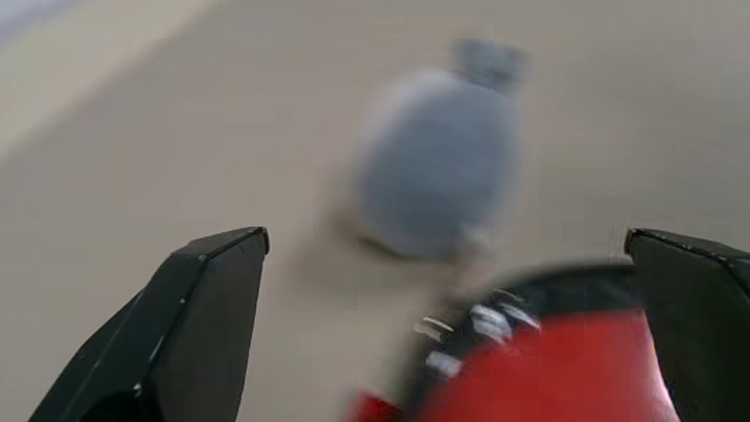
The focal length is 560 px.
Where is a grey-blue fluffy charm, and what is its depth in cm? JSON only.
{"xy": [439, 164], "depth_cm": 23.8}
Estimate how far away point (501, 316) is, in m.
0.227
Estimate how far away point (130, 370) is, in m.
0.060
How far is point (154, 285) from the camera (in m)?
0.072
